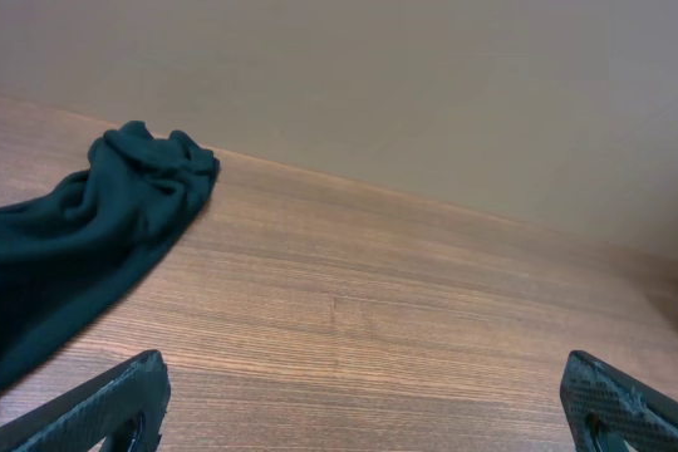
Determine if the black garment @ (x=62, y=249) is positioned left of the end effector. Yep.
what's the forward distance to the black garment @ (x=62, y=249) from the fingertips along the approach axis
Roughly is fine. Reply in plain English. Moving straight along its axis, the tool tip reaches the level of the black garment @ (x=62, y=249) after 169 millimeters.
